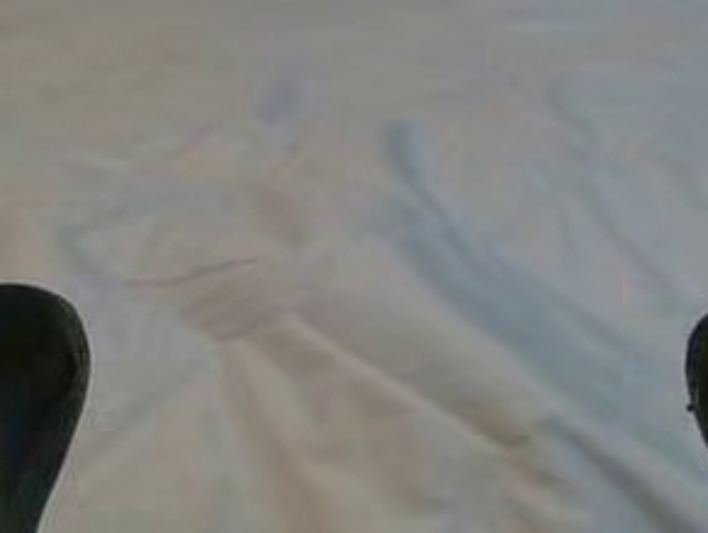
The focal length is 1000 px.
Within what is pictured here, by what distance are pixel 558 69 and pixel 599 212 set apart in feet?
0.495

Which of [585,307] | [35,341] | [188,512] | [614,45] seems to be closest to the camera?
[35,341]

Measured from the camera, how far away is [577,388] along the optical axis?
13.25 inches

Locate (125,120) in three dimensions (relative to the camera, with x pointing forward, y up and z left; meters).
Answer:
(0.561, 0.083, 0.131)

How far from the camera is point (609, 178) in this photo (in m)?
0.455

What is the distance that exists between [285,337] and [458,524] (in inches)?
4.03

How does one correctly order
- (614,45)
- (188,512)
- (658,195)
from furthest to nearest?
(614,45) → (658,195) → (188,512)

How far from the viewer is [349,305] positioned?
14.87 inches

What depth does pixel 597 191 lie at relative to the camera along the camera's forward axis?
1.470ft

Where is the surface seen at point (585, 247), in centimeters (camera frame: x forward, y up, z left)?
(41.4, 0.8, -9.5)

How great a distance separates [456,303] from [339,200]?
99 millimetres

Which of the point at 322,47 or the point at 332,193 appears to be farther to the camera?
the point at 322,47

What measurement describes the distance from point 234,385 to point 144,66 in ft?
1.088

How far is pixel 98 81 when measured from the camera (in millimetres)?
612

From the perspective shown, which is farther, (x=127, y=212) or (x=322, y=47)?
(x=322, y=47)

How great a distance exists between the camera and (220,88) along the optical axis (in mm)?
585

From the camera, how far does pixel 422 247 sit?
413mm

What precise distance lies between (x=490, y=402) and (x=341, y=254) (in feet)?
0.349

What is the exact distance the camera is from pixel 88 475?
0.336m

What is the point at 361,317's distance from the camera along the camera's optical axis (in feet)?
1.219

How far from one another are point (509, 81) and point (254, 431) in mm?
287

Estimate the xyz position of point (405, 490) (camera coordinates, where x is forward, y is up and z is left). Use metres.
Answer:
(0.315, -0.070, -0.016)

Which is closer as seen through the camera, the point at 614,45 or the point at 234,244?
the point at 234,244
